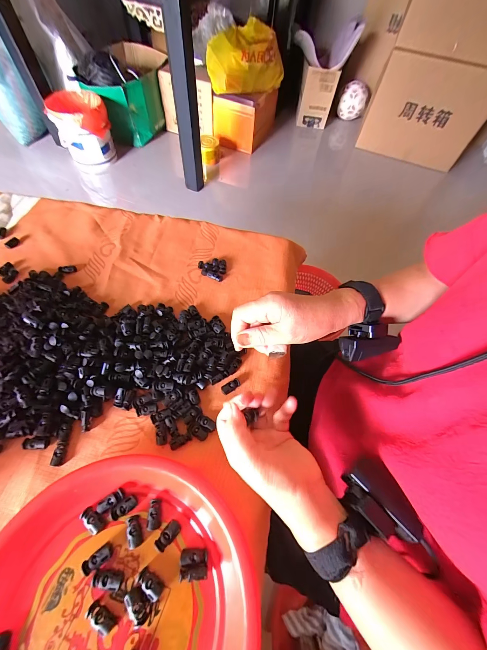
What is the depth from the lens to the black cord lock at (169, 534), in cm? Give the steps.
Edge pixels: (179, 522), (156, 548)
Real size across the line of sight ≈ 3.5 cm
Size in pixels = √((179 − 156)² + (548 − 522)²) = 35 px
Focal length ≈ 260 px
Depth = focal length × real size / size in pixels = 260 × 3.5 / 35 = 26.0 cm
